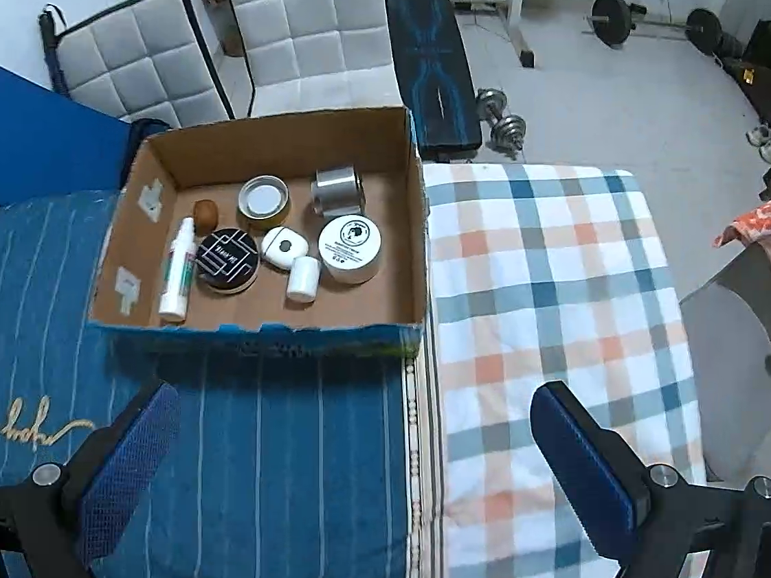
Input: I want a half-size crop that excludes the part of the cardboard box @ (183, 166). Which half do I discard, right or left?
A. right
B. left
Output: B. left
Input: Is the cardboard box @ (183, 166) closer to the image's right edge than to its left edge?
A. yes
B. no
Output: B. no
